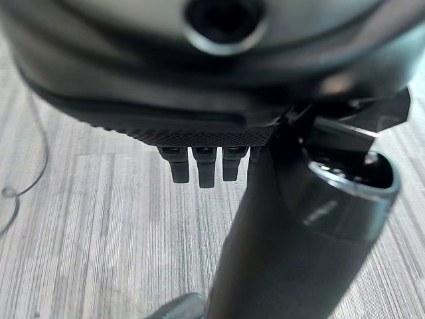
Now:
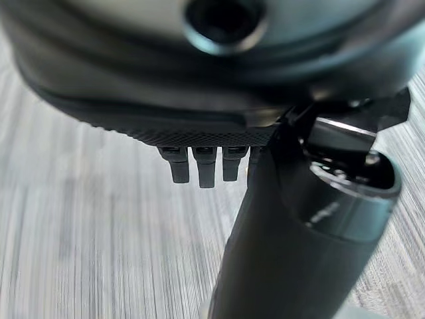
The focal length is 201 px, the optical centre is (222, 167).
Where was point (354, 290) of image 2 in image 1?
[397, 271]
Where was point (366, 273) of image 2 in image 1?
[406, 258]
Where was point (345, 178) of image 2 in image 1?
on the gripper
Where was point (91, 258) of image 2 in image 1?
[177, 221]
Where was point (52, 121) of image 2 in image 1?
hidden
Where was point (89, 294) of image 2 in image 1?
[175, 252]
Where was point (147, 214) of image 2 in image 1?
[224, 189]
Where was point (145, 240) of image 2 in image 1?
[223, 211]
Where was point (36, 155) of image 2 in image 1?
hidden
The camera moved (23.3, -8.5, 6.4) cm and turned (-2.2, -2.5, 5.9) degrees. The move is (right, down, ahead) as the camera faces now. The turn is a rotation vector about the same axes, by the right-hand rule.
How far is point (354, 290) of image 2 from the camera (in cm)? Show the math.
Same point in image 1: (397, 271)
Lens distortion: small
Without the rotation = (397, 271) rotated by (2.2, 2.5, -5.9) degrees = (420, 246)
Disparity in x = 420 - 354 = 66 px
Pixels from centre = 420 - 222 = 198 px
Depth = (focal length * move right - pixels from centre * move ahead) / disparity = (201 * 23.3 - 198 * 6.4) / 66 = (4683.3 - 1267.2) / 66 = 3416.1 / 66 = 51.8 cm
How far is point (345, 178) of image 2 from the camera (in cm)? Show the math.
Same point in image 1: it moves with the camera, so can't triangulate
Depth ≈ 5.7 cm
